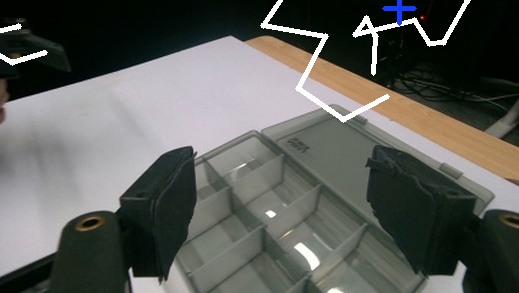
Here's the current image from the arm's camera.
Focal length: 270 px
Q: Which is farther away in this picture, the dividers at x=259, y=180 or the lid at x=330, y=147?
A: The lid
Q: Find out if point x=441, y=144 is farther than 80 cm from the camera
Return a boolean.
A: False
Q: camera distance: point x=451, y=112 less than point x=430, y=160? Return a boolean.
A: False
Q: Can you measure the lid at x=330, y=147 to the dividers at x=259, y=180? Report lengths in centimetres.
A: Approx. 11.2 cm
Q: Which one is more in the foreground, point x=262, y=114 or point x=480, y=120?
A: Point x=262, y=114
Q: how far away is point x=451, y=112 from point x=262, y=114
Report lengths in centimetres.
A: Approx. 149.0 cm
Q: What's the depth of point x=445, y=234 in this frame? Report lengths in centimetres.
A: Approx. 6.5 cm
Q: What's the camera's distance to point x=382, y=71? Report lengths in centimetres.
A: Approx. 157.5 cm
